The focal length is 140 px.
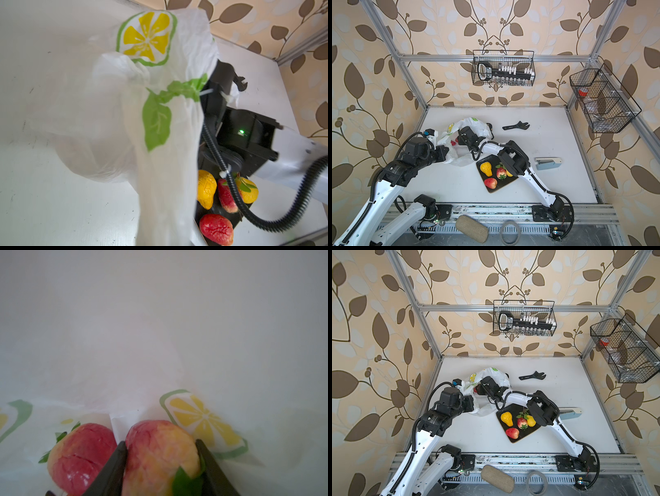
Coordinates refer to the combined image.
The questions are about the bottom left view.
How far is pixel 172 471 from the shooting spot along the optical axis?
0.228 feet

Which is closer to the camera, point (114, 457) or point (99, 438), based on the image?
point (114, 457)

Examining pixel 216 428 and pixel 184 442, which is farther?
pixel 216 428

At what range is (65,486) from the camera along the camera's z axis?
3.64 inches

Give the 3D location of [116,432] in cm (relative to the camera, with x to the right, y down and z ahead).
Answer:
(-4.0, 4.7, 11.6)

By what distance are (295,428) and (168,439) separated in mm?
79

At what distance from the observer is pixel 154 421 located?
3.49 inches

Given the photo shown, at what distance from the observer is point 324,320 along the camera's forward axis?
10.1cm

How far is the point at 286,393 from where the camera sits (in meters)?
0.095

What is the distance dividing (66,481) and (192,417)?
0.097m

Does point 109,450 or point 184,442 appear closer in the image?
point 184,442

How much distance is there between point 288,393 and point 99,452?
13.7 centimetres

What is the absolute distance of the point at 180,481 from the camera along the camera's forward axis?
0.068 m

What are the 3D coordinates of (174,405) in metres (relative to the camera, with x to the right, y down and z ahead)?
(0.009, 0.027, 0.125)

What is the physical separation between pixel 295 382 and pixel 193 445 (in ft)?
0.264

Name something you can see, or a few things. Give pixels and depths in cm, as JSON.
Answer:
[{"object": "red-yellow fruit", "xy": [159, 458], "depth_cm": 7.2}, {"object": "red fruit", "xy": [83, 454], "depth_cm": 9.7}]

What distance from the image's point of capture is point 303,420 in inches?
3.43

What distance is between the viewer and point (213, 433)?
10.5 centimetres
